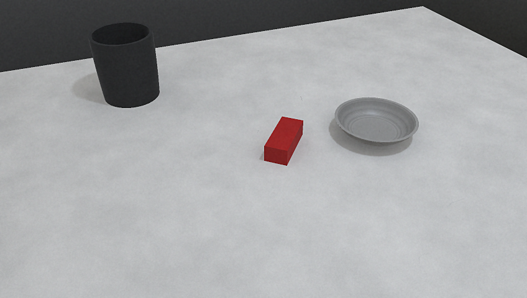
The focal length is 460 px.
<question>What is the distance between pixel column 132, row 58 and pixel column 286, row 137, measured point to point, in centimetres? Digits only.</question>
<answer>18.9</answer>
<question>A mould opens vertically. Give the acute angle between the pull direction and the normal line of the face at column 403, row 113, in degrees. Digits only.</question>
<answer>54</answer>
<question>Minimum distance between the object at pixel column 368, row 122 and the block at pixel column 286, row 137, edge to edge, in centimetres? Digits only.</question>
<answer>3.3</answer>
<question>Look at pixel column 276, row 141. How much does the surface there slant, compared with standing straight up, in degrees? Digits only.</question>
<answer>90</answer>
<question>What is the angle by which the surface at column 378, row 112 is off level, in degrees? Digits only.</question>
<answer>40</answer>
